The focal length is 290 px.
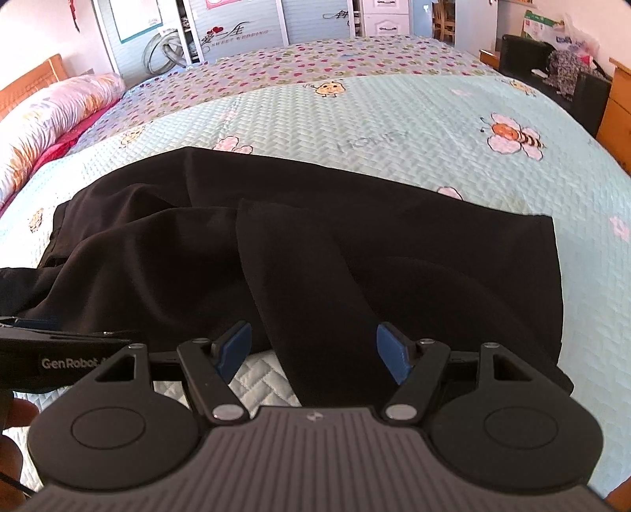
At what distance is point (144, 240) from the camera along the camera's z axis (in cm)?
24.3

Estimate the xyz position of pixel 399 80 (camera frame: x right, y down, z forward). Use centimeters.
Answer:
(21.3, -46.1, 63.7)

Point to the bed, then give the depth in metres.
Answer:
[395, 125], 0.473 metres

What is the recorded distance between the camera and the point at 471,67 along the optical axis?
722mm

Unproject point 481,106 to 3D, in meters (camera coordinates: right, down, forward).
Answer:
(0.370, -0.344, 0.517)

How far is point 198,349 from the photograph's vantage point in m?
0.085

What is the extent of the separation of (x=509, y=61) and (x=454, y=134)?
1.296m

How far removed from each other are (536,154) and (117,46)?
2.682 metres

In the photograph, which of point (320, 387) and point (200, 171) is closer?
point (320, 387)

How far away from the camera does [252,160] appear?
37.5cm

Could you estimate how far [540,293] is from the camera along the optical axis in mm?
214

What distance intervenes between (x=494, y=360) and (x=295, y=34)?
91.38 inches

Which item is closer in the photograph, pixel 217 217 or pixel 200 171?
pixel 217 217

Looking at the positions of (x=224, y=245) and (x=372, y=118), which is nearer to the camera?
(x=224, y=245)

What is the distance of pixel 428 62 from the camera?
2.485ft

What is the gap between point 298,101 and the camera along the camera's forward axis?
0.597 metres

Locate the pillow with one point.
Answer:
(51, 115)

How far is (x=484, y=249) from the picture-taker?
27.1 centimetres

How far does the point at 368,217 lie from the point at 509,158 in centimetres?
29.1
